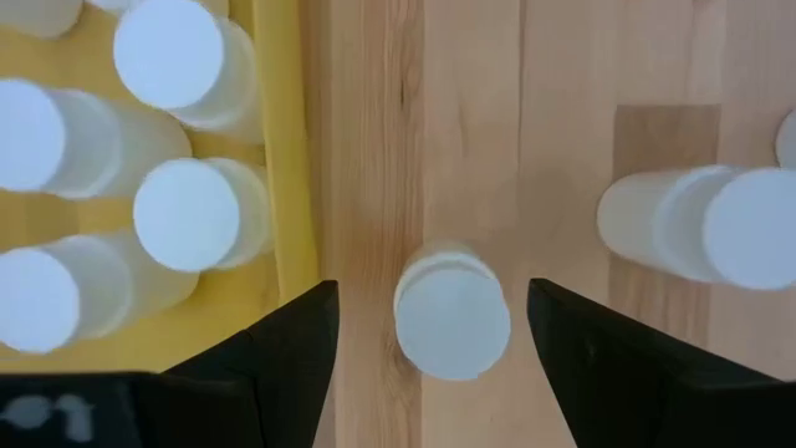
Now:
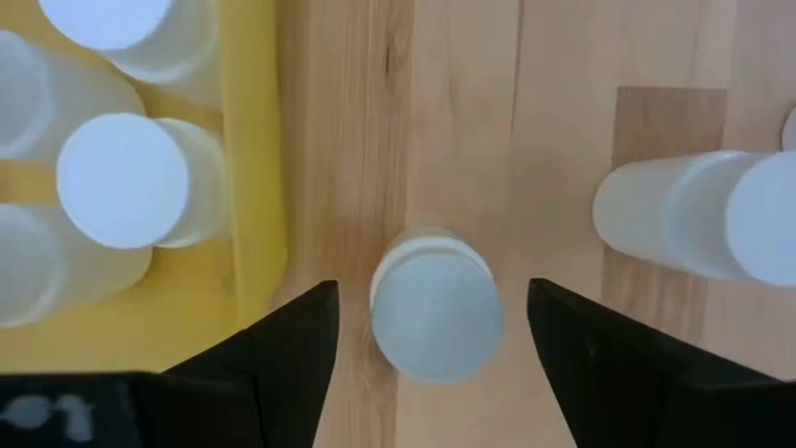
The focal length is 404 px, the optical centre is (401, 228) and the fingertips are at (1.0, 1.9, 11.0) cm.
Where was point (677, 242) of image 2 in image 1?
[667, 250]
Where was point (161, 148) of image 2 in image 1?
[217, 190]
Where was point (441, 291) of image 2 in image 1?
[455, 302]
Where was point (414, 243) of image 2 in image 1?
[432, 258]
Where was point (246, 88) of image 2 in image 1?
[282, 131]
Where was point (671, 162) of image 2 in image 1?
[662, 178]
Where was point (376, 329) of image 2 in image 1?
[399, 335]
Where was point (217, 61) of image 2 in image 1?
[258, 109]
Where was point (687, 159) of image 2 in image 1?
[676, 176]
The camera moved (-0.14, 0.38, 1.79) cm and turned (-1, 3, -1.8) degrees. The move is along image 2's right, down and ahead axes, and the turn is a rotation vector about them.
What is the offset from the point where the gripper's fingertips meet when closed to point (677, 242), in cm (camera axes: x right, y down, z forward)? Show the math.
Match in image 1: (667, 250)
Lens distortion: small
Corrected for the turn = (667, 250) rotated by (1, -3, 1.8) degrees = (637, 250)
Disparity in x = 637 − 677 = -40 px
Pixels from centre = 637 − 401 = 236 px
Depth = (focal length × move right − pixels from centre × move ahead) / disparity = (404 × (-0.14) − 236 × 1.79) / (-40) = (-56.56 − 422.44) / (-40) = -479 / (-40) = 12.0 cm
Right of the camera = (x − centre x) × depth / focal length = (677 − 401) × 12.0 / 404 = 8.2 cm
Down from the camera = (y − centre y) × depth / focal length = (242 − 228) × 12.0 / 404 = 0.4 cm
From the fingertips = (right, down, depth) − fingertips = (8.2, 0.4, 12.0) − (1.0, 1.9, 11.0) = (7.2, -1.5, 1.0) cm
Would closing now pinch that exact spot? no
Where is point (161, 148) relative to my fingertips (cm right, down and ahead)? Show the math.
Match in image 1: (217, 190)
Lens distortion: small
Corrected for the turn = (217, 190) rotated by (1, -3, 1.8) degrees = (192, 176)
Disparity in x = 192 − 161 = 31 px
Pixels from centre = 192 − 401 = -209 px
Depth = (focal length × move right − pixels from centre × move ahead) / disparity = (404 × (-0.14) − (-209) × 1.79) / 31 = (-56.56 − (-374.11)) / 31 = 317.55 / 31 = 10.2 cm
Right of the camera = (x − centre x) × depth / focal length = (161 − 401) × 10.2 / 404 = -6.1 cm
Down from the camera = (y − centre y) × depth / focal length = (148 − 228) × 10.2 / 404 = -2.0 cm
From the fingertips = (right, down, depth) − fingertips = (-6.1, -2.0, 10.2) − (1.0, 1.9, 11.0) = (-7.1, -3.9, -0.8) cm
Would closing now pinch that exact spot? no
